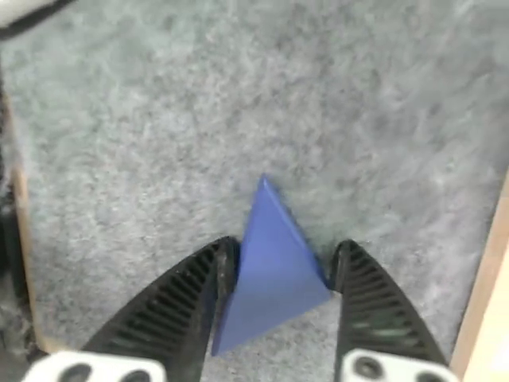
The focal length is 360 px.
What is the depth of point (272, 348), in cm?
13.3
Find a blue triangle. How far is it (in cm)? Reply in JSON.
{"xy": [274, 270], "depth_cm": 11.2}
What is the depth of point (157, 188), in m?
0.108
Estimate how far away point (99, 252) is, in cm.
11.5
